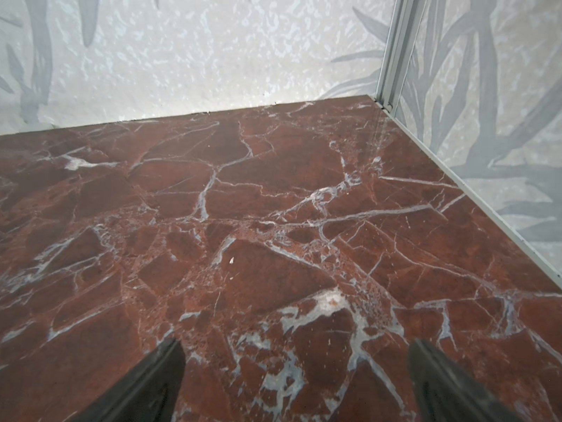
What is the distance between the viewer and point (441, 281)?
0.591 ft

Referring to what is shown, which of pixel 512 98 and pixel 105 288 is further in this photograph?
pixel 512 98

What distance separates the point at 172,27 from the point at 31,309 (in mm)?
363

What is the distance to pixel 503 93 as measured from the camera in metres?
0.257

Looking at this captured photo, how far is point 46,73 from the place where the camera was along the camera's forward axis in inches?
14.59

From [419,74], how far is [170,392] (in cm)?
48.1

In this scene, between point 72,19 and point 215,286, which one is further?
point 72,19

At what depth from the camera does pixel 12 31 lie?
1.106ft

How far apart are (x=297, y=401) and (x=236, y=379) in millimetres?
39

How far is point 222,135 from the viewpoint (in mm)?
344

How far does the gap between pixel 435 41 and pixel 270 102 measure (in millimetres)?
273

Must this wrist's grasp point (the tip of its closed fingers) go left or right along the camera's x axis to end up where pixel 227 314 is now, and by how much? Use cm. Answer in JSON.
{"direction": "left", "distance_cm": 4.5}

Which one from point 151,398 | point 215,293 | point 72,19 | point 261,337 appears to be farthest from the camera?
point 72,19

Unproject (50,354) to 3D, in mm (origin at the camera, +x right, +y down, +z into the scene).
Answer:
(-153, 89, 166)

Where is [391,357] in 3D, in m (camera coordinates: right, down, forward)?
(0.072, 0.088, 0.149)

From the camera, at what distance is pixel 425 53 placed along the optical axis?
0.361 meters

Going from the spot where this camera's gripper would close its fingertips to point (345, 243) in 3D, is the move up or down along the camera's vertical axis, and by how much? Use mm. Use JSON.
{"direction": "up", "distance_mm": 24}

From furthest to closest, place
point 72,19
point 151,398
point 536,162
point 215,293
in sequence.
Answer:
1. point 72,19
2. point 536,162
3. point 215,293
4. point 151,398

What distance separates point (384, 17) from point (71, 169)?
501mm

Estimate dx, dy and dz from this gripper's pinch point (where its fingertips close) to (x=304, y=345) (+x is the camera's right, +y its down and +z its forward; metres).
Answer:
(0.010, 0.032, 0.063)

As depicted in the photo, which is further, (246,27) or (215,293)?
(246,27)

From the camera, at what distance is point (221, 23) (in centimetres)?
36.3

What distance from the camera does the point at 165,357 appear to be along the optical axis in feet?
0.278

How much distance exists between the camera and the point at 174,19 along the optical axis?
0.353m

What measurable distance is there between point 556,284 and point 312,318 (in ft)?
0.635

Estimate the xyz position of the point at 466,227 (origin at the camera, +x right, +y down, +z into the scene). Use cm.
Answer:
(17.5, 1.4, 21.3)

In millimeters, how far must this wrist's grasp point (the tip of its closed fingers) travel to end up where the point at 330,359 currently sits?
73
